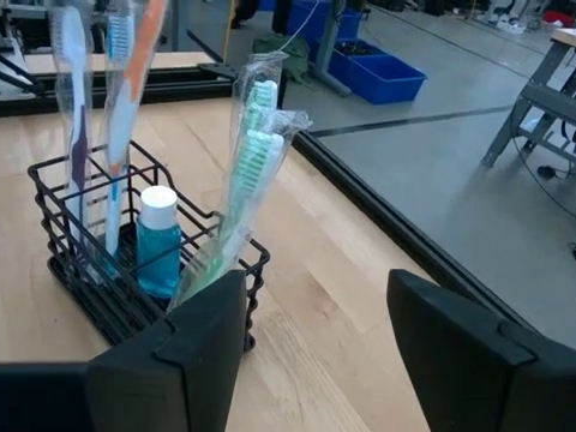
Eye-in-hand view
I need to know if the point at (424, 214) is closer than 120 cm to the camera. Nope.
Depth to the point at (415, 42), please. 454 cm.
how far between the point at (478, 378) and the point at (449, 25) 628 cm.
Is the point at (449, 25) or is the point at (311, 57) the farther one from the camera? The point at (449, 25).
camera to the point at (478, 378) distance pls 7 cm.
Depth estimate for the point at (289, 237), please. 39 cm.
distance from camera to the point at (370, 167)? 224 cm.
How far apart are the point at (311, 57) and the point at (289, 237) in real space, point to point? 303 cm.
